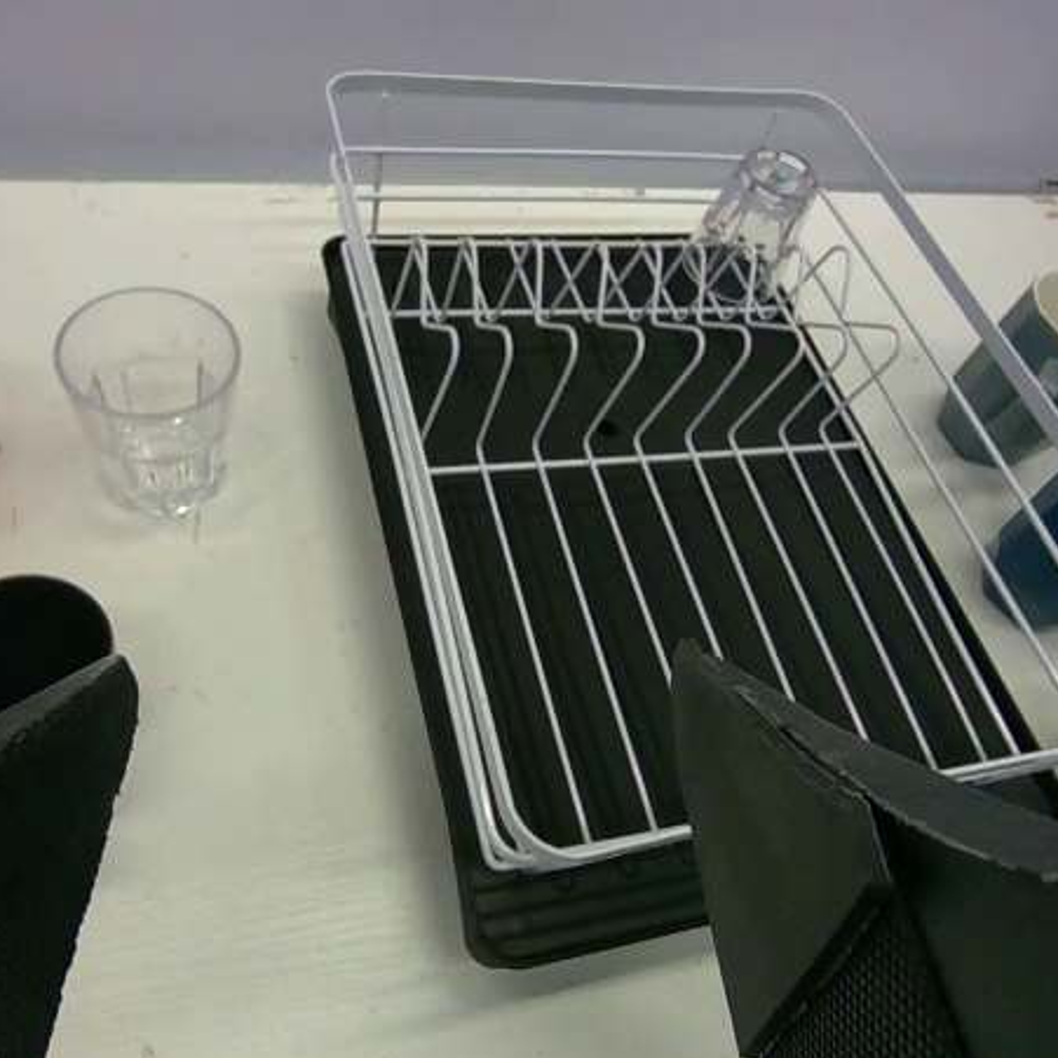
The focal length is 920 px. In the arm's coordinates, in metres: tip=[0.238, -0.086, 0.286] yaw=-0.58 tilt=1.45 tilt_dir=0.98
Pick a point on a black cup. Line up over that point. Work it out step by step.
Black cup: pixel (15, 646)
Where the gripper would land: (320, 1009)
Offset right in the picture ≈ -0.135 m
Offset up in the picture ≈ 0.118 m
Picture right, in the arm's axes = (cos(yaw), sin(yaw)) = (cos(-0.58), sin(-0.58)) = (0.836, -0.548)
Picture up, in the arm's axes = (-sin(yaw), cos(yaw)) = (0.548, 0.836)
Move = offset right · picture right + offset up · picture up = -0.135 · (0.836, -0.548) + 0.118 · (0.548, 0.836) = (-0.048, 0.173) m
Goal = tip + move = (0.238, -0.086) + (-0.048, 0.173) = (0.190, 0.087) m
Length of the move = √((-0.048)² + 0.173²) = 0.180 m
Already lined up (within 0.02 m)? 0.180 ≥ 0.02, so no
